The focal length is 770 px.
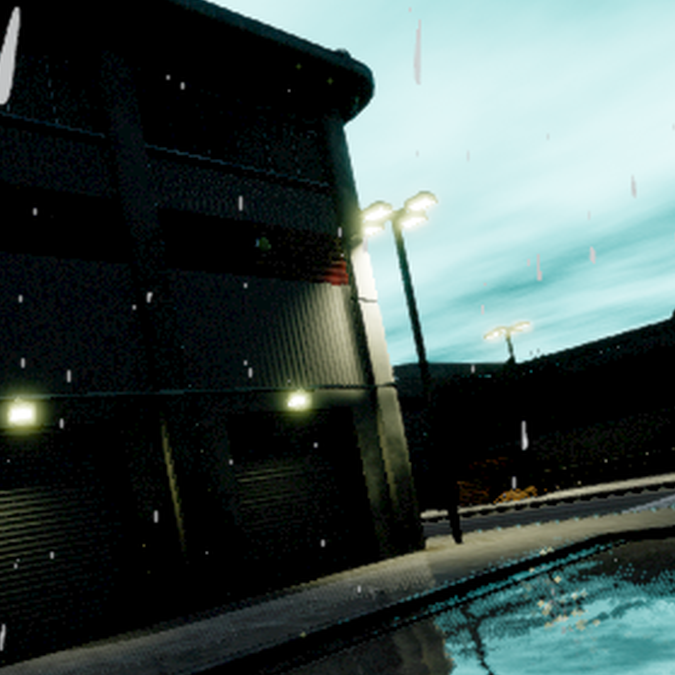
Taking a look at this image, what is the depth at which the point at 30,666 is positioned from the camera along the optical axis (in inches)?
456

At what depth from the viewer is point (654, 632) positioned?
9.19 meters

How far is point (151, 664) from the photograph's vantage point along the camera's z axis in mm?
10169

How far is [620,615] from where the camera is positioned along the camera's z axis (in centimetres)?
1043

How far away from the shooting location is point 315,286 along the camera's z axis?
2260cm

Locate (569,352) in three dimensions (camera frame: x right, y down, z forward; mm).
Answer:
(18447, 2076, 71475)

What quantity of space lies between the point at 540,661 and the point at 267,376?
12.5 m

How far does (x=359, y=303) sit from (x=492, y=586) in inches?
432

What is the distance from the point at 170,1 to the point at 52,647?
14556mm

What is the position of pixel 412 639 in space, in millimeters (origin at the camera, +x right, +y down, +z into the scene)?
(1053, 4235, 10684)

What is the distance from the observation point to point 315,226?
2338 centimetres

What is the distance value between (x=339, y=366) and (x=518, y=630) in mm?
12665

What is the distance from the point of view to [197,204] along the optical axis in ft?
65.0

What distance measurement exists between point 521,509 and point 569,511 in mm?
8839

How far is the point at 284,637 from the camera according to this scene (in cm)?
1070

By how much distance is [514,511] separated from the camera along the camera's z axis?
41.1 metres

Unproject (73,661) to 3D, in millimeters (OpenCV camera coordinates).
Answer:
(-4253, 5269, 11420)
